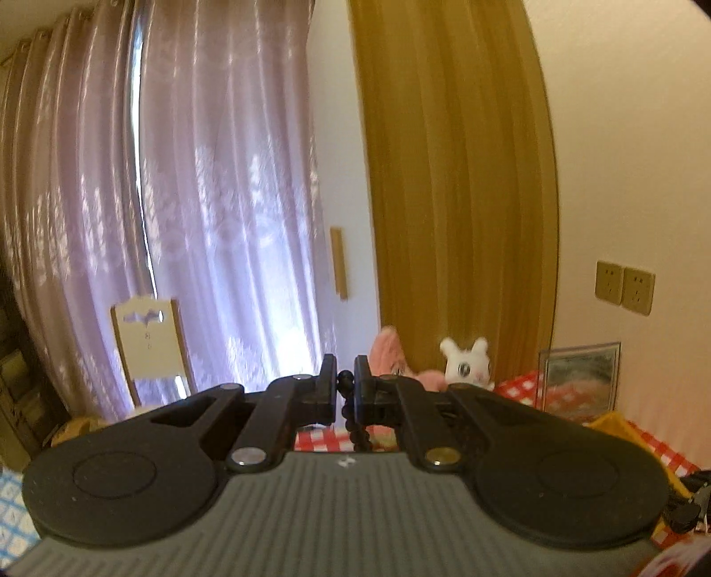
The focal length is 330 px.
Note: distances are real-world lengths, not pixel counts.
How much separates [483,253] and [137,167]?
54.52 inches

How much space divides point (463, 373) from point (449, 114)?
0.54 metres

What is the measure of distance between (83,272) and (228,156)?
0.89m

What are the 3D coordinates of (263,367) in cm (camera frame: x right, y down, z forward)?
(-38.9, 40.4, 148.8)

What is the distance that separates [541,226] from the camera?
0.70 m

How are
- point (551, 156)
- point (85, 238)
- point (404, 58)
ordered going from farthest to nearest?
point (85, 238) → point (551, 156) → point (404, 58)

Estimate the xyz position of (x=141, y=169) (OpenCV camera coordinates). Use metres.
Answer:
(-0.893, -0.489, 1.188)

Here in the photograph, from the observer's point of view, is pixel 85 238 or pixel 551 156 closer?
pixel 551 156

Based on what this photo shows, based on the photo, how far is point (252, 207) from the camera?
135.8 centimetres

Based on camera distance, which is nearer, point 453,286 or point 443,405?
point 443,405

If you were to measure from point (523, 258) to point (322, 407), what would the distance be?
0.75 metres

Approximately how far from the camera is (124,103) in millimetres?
1089

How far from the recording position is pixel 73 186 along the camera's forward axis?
111.2 centimetres

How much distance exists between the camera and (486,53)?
1.930 ft

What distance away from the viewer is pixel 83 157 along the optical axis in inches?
42.99

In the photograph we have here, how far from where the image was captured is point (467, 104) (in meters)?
0.60

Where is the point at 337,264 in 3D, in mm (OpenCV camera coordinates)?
(-27, -52, 990)

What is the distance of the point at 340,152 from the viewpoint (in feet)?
2.64

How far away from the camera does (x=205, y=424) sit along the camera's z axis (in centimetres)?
6.8

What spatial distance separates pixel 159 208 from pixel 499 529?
1.51 meters

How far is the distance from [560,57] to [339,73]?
1.847ft

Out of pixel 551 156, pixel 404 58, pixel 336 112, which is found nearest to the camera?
pixel 404 58

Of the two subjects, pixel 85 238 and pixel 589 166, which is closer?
pixel 589 166
